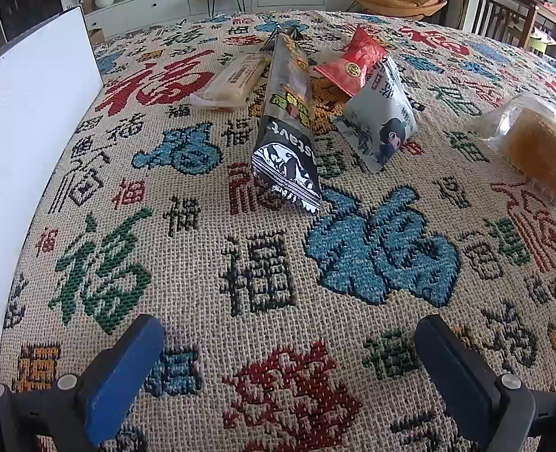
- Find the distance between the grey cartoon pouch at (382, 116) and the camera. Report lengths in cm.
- Around 15 cm.
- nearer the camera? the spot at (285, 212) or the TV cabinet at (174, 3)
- Closer: the spot at (285, 212)
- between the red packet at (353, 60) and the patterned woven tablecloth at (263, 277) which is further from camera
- The red packet, by depth.
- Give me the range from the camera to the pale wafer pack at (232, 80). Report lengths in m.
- 0.20 m from the camera.
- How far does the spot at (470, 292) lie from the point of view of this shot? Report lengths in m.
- Around 0.11 m.
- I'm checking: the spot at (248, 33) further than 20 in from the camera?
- No.
